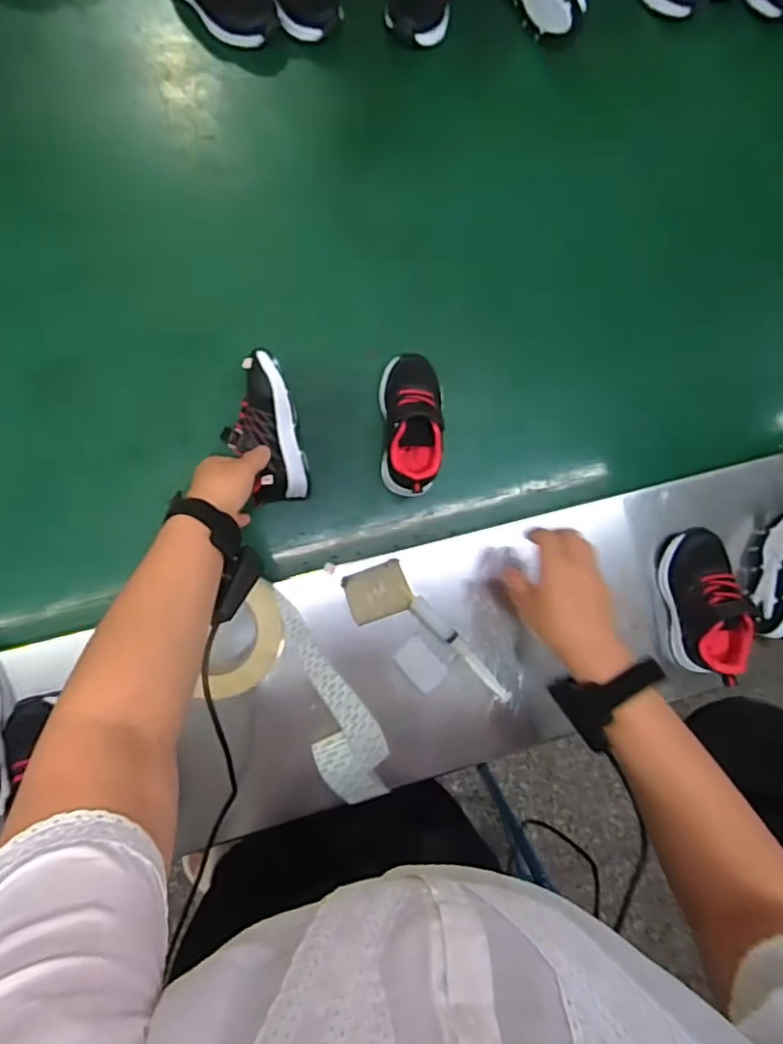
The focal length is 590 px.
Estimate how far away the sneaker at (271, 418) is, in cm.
61.6
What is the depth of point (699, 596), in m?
0.600
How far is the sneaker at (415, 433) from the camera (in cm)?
63.0
